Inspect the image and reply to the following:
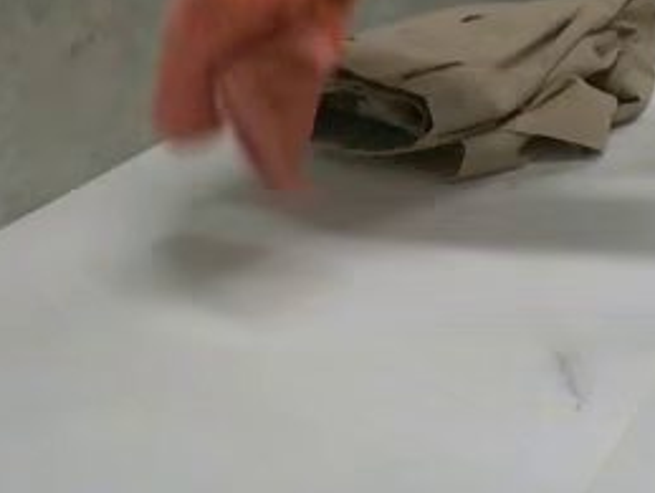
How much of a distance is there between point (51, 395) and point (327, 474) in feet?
0.577

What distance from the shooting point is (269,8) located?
1.426 feet

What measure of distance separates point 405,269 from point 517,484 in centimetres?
19.1

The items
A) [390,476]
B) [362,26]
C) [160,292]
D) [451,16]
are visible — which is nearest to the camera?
[390,476]

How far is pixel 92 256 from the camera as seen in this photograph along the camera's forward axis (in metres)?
0.673

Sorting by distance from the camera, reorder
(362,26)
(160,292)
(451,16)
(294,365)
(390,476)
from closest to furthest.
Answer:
(390,476) → (294,365) → (160,292) → (451,16) → (362,26)

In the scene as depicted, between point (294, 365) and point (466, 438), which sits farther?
point (294, 365)

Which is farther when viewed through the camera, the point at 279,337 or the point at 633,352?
the point at 279,337

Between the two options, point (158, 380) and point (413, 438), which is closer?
point (413, 438)

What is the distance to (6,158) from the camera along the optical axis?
0.779 metres

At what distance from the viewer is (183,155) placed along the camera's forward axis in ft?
2.737

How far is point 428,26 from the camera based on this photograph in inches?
28.57

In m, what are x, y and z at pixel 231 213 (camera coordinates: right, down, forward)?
(-0.065, -0.023, 0.678)

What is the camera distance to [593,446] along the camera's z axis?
375 millimetres

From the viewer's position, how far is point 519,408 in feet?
1.338

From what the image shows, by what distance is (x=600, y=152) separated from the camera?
617mm

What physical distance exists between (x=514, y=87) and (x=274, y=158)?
21.1cm

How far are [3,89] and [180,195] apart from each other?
170 mm

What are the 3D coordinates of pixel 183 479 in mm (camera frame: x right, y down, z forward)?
(-58, 94, 415)

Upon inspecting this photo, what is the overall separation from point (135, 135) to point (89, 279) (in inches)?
10.56

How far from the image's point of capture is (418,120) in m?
0.639

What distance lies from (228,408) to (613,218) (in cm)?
23.4

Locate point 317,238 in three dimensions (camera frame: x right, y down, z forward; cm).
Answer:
(-0.6, -0.6, 60.7)
